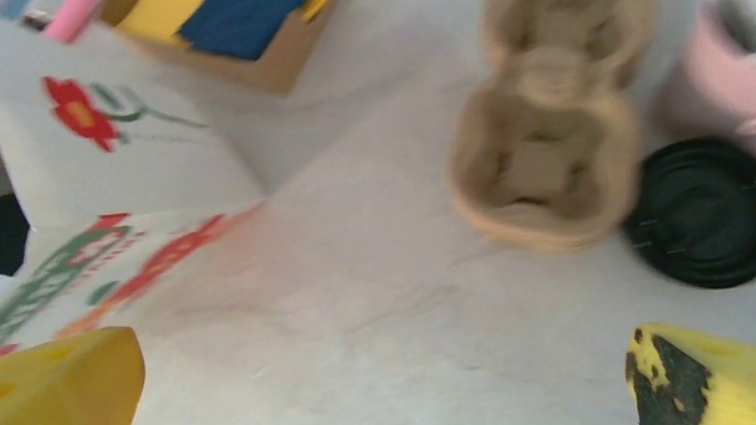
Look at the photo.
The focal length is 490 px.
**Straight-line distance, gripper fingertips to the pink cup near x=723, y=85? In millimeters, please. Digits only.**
277

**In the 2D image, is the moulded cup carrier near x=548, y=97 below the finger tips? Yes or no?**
No.

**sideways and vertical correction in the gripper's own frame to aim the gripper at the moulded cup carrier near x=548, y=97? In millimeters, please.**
right by 106 / down by 23

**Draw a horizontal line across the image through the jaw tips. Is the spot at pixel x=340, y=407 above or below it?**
Below.

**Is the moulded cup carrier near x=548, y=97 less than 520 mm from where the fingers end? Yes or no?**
Yes.

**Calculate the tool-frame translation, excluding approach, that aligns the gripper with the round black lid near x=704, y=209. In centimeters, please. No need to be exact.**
right by 21 / down by 9

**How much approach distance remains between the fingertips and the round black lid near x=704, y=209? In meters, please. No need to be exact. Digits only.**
0.20

